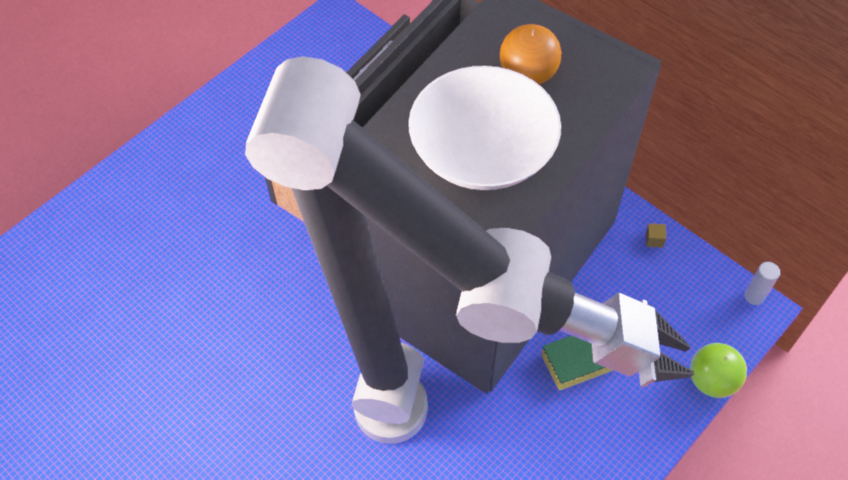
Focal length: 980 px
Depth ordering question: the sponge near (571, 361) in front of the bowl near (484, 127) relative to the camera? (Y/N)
N
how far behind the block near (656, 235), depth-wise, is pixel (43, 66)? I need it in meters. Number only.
1.20
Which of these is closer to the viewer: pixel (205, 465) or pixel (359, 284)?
pixel (359, 284)
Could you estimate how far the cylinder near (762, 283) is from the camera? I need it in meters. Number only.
1.55
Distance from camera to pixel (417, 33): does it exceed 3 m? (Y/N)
N
